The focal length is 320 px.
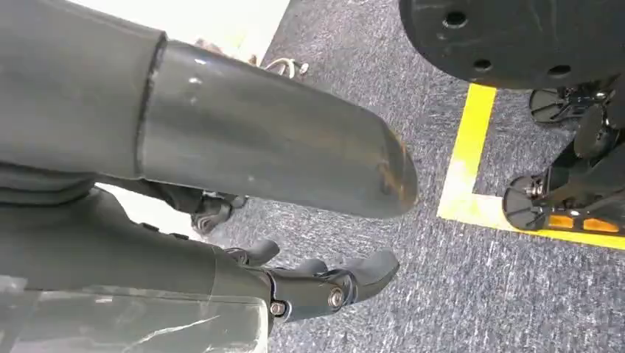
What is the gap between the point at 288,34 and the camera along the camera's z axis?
1.64 metres

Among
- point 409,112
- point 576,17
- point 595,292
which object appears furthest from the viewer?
point 409,112

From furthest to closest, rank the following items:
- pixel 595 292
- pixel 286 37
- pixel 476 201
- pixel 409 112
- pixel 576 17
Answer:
pixel 286 37, pixel 409 112, pixel 476 201, pixel 595 292, pixel 576 17

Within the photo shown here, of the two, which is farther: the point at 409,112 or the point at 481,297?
the point at 409,112

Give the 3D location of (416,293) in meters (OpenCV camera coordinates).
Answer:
(0.241, 0.267, 0.737)

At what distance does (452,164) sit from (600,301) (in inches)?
14.96

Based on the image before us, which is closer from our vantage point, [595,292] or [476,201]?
[595,292]

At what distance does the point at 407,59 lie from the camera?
3.363 ft

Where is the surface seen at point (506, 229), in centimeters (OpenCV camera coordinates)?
(40.2, 10.6, 65.7)

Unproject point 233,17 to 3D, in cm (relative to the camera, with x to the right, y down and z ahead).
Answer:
(-38.7, -78.8, 153.9)

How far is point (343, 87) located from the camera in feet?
3.90

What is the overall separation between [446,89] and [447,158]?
21.5 centimetres

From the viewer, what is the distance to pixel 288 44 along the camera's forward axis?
1.59 metres

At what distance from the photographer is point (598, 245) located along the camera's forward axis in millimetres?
552

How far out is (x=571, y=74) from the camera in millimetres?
158

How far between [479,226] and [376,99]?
534 millimetres

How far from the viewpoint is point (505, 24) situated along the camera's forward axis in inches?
5.55

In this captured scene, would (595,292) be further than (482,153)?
No

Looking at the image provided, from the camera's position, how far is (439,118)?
864 mm

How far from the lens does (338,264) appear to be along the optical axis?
91.2cm

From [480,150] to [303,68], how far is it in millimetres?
896

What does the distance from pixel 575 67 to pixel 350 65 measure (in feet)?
3.67

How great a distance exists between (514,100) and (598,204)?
0.35 metres
